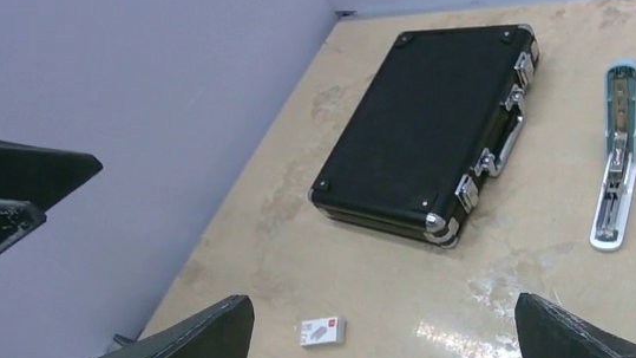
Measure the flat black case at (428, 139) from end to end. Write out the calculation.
True span ≈ 30.1 cm
Endpoints: (376, 230), (494, 25)
Apparent span = √((494 - 376)² + (230 - 25)²) = 237 px
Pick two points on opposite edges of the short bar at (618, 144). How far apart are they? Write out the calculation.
True span ≈ 17.1 cm
Endpoints: (608, 250), (627, 62)
Apparent span = √((627 - 608)² + (250 - 62)²) = 189 px
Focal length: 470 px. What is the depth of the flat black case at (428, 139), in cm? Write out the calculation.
Distance = focal length · true span / apparent span = 470 · 30.1 / 237 = 59.7 cm
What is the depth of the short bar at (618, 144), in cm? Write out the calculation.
Distance = focal length · true span / apparent span = 470 · 17.1 / 189 = 42.5 cm
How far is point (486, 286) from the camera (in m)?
0.495
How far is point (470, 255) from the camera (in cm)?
52.1
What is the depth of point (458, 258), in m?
0.527
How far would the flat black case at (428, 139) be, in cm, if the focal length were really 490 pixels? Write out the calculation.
Distance = focal length · true span / apparent span = 490 · 30.1 / 237 = 62.2 cm
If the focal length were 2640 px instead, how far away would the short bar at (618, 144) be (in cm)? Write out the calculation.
Distance = focal length · true span / apparent span = 2640 · 17.1 / 189 = 238.9 cm
